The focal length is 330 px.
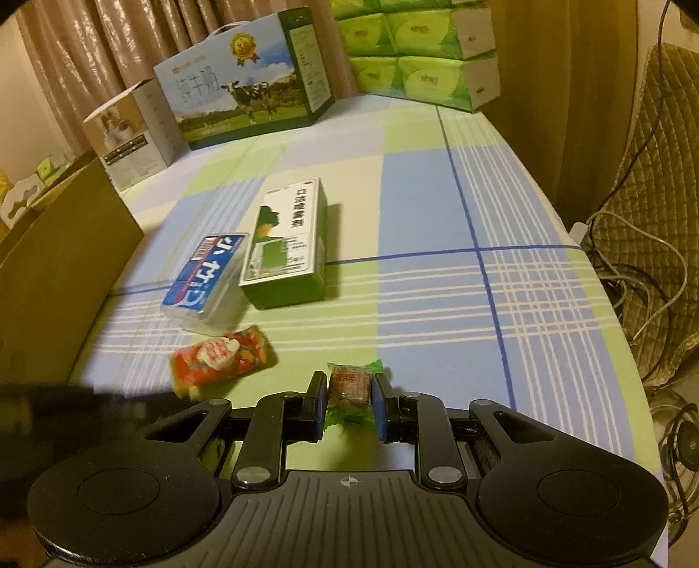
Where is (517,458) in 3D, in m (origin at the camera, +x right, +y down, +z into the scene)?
(0.036, 0.033, 0.058)

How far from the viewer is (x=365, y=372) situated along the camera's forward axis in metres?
0.144

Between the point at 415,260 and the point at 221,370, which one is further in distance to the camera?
the point at 415,260

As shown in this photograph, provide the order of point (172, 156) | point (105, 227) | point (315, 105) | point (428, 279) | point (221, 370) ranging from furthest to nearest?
1. point (172, 156)
2. point (315, 105)
3. point (105, 227)
4. point (428, 279)
5. point (221, 370)

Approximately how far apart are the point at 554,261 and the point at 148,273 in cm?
38.8

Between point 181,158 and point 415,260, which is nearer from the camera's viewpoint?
point 415,260

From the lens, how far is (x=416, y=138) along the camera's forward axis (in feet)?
1.197

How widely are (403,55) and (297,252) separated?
406 mm

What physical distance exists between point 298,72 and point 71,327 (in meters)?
0.455

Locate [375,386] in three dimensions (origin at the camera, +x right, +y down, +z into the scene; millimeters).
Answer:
(10, 32, 122)

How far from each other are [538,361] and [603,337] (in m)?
0.054

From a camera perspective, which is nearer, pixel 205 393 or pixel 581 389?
pixel 581 389

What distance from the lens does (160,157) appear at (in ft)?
1.656

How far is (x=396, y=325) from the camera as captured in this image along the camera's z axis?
20.6cm

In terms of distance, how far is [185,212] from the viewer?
378 mm

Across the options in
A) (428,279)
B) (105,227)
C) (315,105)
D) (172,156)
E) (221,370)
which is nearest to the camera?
(221,370)

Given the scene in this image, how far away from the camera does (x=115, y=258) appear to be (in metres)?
0.320

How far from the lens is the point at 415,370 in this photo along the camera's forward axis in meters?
0.183

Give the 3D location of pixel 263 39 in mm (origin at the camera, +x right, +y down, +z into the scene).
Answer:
(-125, -384, 350)

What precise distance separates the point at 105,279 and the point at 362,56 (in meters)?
0.533

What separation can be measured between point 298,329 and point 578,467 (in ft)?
0.626

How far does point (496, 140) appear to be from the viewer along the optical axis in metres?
0.333

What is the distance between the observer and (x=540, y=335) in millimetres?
177
